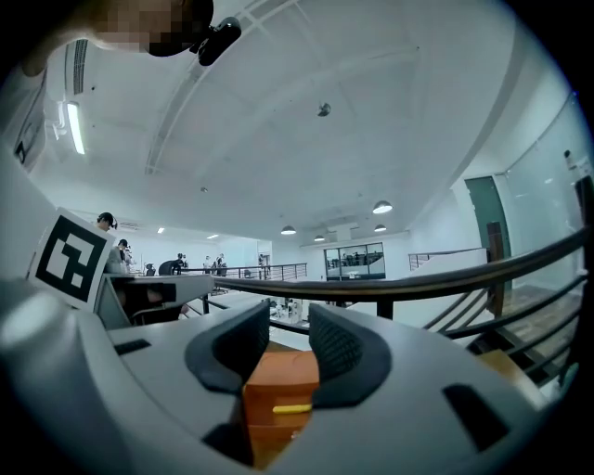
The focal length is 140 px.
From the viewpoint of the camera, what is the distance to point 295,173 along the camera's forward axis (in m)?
3.173

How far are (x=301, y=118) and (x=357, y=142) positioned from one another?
3.888 ft

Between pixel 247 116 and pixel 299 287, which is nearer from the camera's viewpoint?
pixel 299 287

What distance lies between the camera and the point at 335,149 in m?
2.466

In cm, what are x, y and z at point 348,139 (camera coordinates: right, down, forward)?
(103.7, -184.5, 220.6)

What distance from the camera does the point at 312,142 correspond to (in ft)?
7.608

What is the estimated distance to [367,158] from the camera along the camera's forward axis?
259.2cm

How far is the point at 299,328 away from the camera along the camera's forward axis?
0.598 meters

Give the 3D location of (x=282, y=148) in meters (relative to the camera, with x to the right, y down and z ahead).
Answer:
(-0.205, -1.742, 2.461)

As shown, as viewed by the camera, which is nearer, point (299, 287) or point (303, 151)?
point (299, 287)

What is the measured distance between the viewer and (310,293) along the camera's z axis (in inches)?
20.29

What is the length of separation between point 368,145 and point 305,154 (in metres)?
1.267

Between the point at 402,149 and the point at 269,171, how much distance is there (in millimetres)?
2976

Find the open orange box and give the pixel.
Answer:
[279, 381]

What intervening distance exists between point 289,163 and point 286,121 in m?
0.984

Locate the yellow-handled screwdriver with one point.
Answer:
(290,409)

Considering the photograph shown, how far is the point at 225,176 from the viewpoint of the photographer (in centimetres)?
307.9

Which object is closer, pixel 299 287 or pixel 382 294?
pixel 382 294

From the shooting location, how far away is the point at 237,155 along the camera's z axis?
250.8 cm
